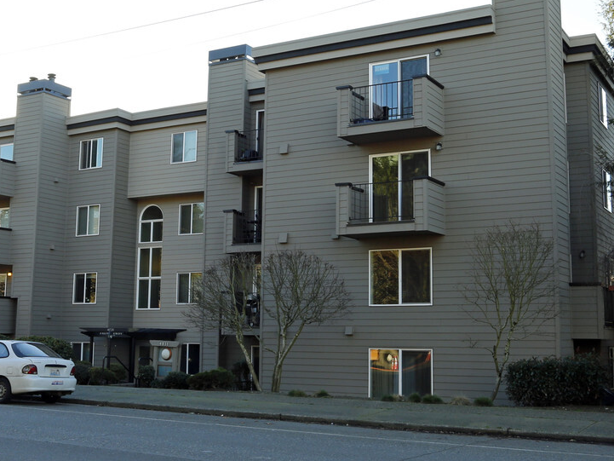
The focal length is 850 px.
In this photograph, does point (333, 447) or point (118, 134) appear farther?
point (118, 134)

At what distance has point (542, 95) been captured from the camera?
21.2m

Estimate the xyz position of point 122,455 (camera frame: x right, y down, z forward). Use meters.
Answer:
(-2.35, 2.85, 10.83)

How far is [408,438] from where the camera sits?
1362cm

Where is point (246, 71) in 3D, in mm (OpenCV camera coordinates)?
(-2070, -5447, 28763)

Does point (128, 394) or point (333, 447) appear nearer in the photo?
point (333, 447)

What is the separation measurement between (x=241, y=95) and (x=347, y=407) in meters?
13.9

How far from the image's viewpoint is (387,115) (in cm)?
2299

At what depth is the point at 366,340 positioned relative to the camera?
2286 centimetres

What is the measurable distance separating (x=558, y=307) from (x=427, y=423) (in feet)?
23.3

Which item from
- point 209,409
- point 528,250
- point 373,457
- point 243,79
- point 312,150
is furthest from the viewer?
point 243,79

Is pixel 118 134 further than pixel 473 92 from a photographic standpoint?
Yes

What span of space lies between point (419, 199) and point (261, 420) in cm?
763

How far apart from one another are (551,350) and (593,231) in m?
3.83

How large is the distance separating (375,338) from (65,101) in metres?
17.9

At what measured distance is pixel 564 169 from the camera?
22.0m

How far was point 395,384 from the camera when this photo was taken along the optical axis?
2248cm

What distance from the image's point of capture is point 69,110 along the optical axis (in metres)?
34.0

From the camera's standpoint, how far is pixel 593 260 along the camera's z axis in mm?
22526

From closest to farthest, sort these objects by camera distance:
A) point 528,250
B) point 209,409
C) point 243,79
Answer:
point 209,409
point 528,250
point 243,79

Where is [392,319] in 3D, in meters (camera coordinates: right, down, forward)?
(2.24, 2.35, 22.63)

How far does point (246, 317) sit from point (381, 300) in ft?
15.8

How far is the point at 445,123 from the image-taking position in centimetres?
2242
